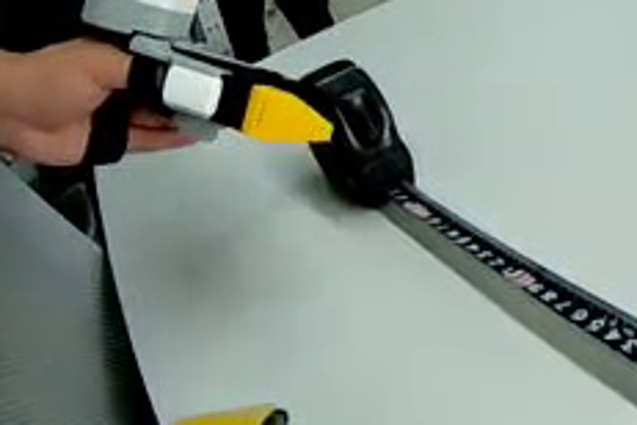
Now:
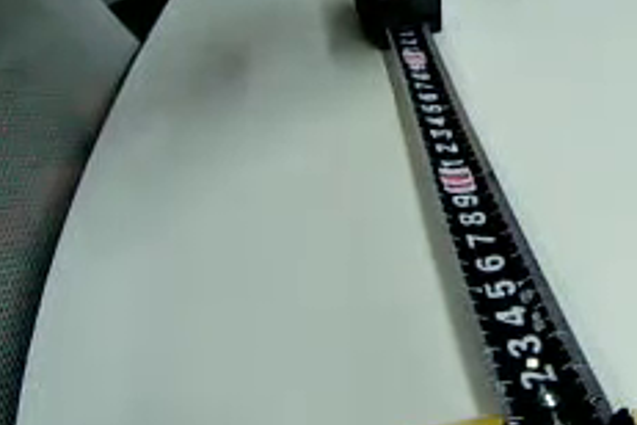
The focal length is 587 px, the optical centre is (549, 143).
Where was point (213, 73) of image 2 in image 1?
[218, 258]
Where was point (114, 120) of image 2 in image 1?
[134, 311]
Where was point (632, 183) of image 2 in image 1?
[620, 248]
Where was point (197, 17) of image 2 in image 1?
[152, 212]
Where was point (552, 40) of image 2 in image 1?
[505, 169]
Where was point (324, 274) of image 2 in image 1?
[453, 369]
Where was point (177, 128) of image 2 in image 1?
[221, 310]
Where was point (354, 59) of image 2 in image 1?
[352, 220]
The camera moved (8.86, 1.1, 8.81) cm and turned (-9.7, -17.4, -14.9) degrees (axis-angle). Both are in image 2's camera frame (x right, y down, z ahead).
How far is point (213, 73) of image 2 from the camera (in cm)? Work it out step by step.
Same point in image 1: (218, 258)
Lens distortion: too large to triangulate
Depth: about 31.0 cm
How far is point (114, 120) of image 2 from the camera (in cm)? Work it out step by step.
Same point in image 1: (134, 311)
Lens distortion: too large to triangulate
Depth: about 28.7 cm
